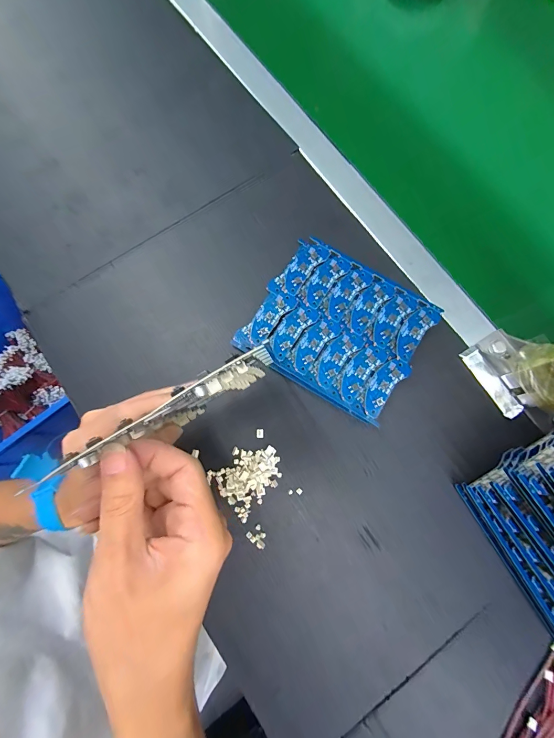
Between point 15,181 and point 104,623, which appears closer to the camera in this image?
point 104,623

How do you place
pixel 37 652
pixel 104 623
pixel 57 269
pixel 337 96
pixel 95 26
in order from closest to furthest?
pixel 104 623, pixel 37 652, pixel 57 269, pixel 95 26, pixel 337 96

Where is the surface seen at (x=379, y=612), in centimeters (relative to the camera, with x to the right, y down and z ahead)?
(9.0, 21.6, 29.5)

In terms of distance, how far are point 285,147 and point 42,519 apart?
1.493ft

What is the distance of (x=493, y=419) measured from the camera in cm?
33.0

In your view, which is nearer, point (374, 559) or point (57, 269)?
point (374, 559)

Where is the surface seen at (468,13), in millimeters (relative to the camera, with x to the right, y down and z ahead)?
(374, -696, 652)

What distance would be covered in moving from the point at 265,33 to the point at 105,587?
5.122ft

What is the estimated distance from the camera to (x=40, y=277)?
368mm

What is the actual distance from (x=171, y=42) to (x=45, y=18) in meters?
0.174

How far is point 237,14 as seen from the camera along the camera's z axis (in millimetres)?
1099

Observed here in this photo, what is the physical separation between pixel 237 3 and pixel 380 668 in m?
1.679

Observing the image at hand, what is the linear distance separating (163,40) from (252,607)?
675 mm

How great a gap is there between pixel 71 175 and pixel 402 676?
0.625 metres

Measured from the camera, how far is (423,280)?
0.377m

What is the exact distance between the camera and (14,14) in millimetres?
450

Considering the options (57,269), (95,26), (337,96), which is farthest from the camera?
(337,96)

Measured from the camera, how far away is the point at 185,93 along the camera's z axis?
0.430m

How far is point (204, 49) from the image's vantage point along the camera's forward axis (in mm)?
448

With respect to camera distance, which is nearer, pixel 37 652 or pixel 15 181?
pixel 37 652

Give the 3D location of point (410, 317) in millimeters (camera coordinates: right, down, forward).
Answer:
(135, -52, 338)

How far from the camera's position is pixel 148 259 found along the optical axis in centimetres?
37.5

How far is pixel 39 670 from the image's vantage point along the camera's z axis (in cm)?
24.5
